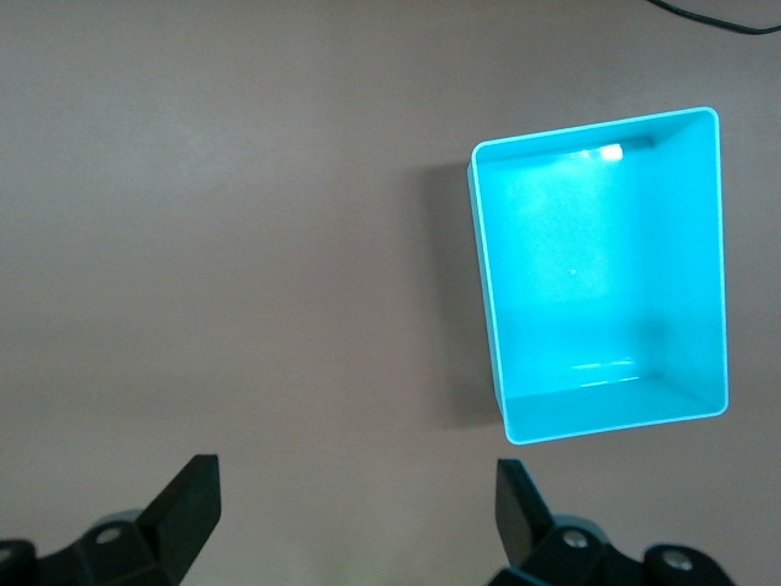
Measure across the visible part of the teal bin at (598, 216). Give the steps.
Actual size ≈ 24.8 cm
Edge pixels: (484, 291), (722, 262)
Apparent size = √((722 − 484)² + (291 − 262)²) = 240 px
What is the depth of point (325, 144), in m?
0.558
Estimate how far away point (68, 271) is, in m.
0.584
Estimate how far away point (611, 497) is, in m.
0.631
